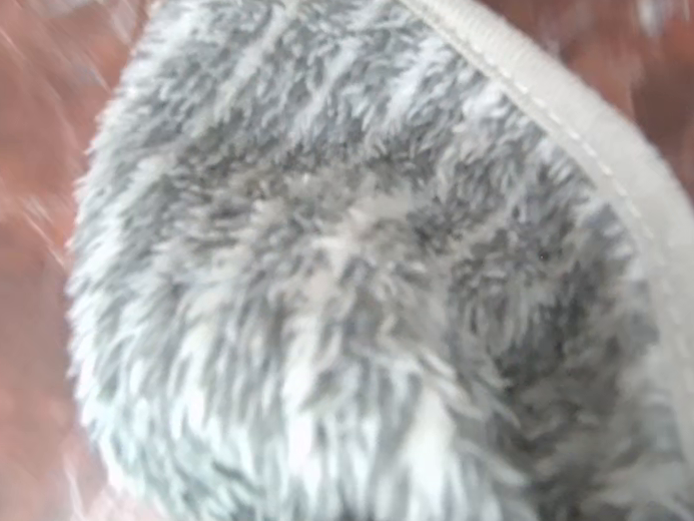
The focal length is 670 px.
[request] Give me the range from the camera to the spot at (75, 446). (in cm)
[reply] 18.7 cm.
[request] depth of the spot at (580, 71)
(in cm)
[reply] 16.2 cm.
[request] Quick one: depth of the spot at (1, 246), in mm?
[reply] 194 mm.
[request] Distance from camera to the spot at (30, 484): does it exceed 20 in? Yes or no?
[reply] No.
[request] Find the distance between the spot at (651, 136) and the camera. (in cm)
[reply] 15.9 cm.
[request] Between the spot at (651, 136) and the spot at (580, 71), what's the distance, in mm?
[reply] 22 mm.
